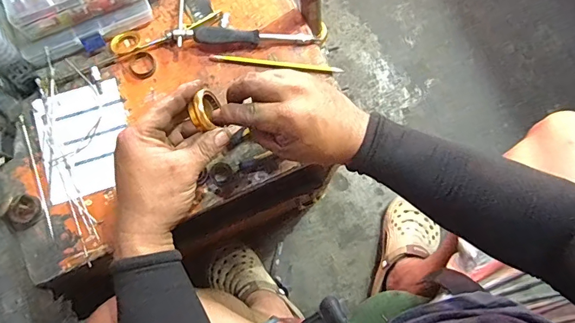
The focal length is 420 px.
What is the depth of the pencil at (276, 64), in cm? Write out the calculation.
Edge pixels: (209, 57), (343, 70)
True size parallel to the image plane ≈ 18.0 cm
Size in pixels = √((343 - 209)² + (70 - 57)²) = 135 px
Distance from the camera = focal length × true size / size in pixels = 420 × 18.0 / 135 = 56.0 cm
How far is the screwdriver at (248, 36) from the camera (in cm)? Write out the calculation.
Edge pixels: (192, 35), (313, 35)
True size parallel to the image plane ≈ 15.9 cm
Size in pixels = 313 - 192 = 121 px
Distance from the camera = focal length × true size / size in pixels = 420 × 15.9 / 121 = 55.2 cm
